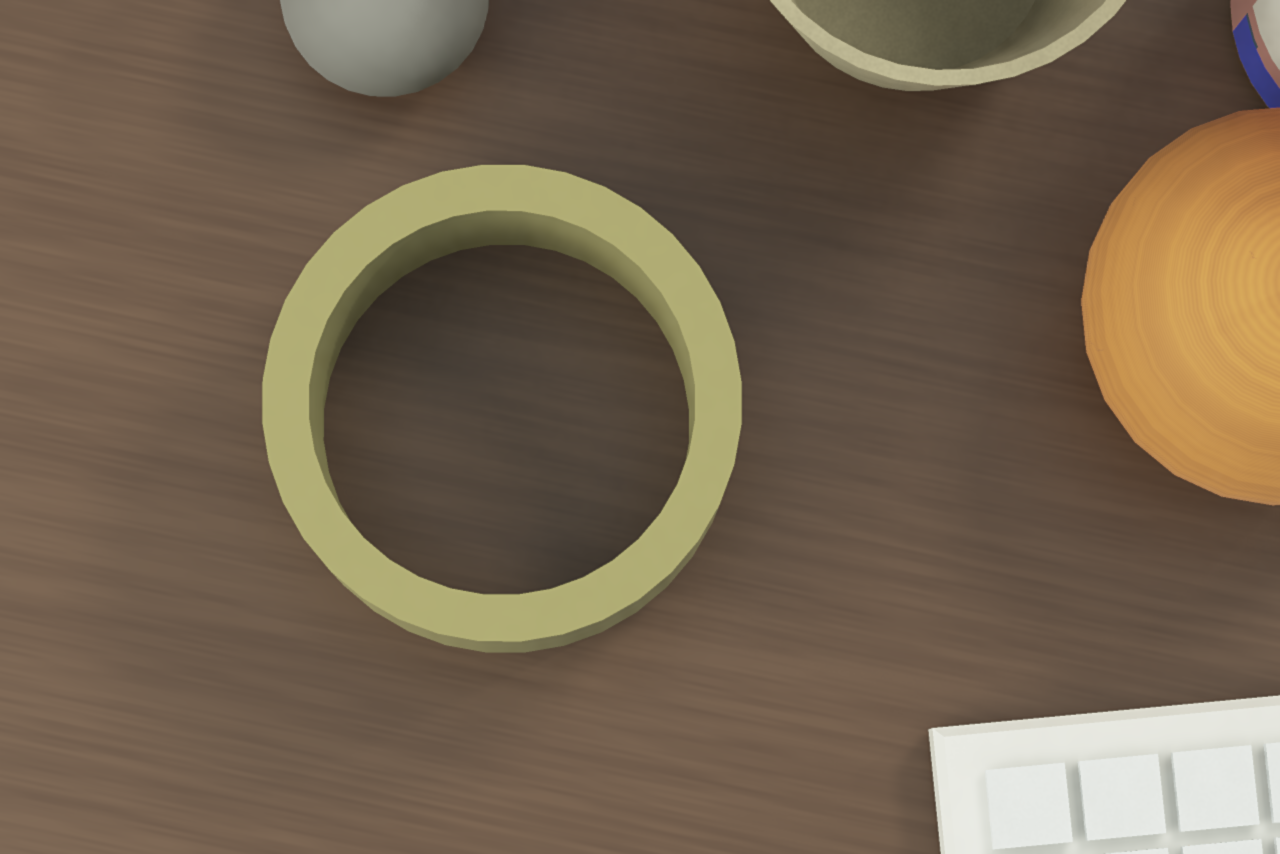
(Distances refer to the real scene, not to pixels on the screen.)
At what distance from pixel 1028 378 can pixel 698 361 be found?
3.34 inches

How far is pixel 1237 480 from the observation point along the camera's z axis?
83.8cm

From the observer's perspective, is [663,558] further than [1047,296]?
No

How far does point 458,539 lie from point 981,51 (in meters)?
0.149

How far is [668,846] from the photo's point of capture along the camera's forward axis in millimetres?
879

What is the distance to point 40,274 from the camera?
88.8cm

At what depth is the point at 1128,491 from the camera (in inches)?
34.92

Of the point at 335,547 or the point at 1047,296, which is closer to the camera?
the point at 335,547

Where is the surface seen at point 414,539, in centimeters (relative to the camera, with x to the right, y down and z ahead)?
(-4.7, 2.3, 88.4)

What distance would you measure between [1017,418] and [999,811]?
3.28 inches

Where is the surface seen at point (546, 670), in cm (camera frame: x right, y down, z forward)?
(-1.9, 5.0, 88.2)

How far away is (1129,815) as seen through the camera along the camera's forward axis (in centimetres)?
86.3

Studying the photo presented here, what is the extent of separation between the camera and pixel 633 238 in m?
0.842

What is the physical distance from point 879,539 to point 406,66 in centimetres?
13.8

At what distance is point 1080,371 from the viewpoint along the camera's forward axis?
889 millimetres

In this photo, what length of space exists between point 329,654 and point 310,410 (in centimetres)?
6.3

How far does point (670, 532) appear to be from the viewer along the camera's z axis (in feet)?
2.745

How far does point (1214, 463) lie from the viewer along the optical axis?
836 mm

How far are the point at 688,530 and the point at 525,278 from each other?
81mm

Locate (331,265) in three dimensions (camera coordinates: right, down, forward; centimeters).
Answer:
(-6.1, -3.2, 84.1)
